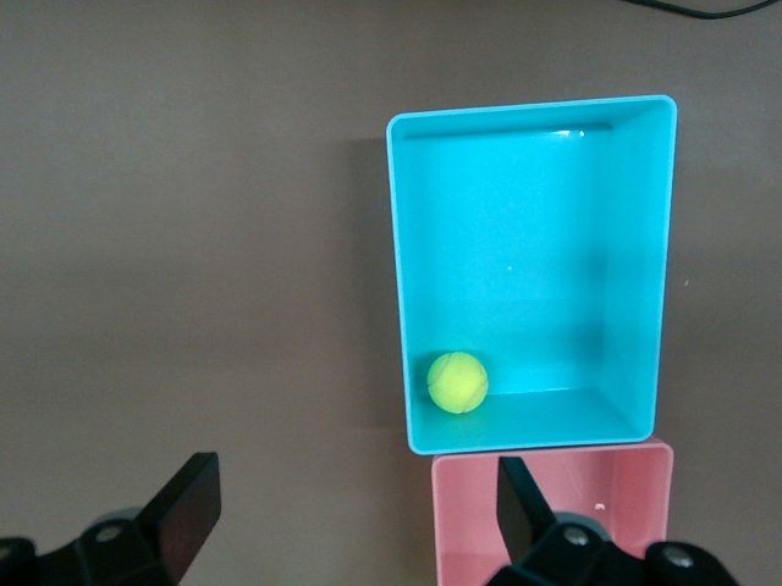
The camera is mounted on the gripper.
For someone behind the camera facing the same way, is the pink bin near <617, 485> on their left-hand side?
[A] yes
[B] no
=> [B]
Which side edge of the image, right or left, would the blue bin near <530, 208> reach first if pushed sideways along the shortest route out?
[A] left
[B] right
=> [B]
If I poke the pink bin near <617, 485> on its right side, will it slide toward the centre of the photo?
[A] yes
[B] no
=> [A]
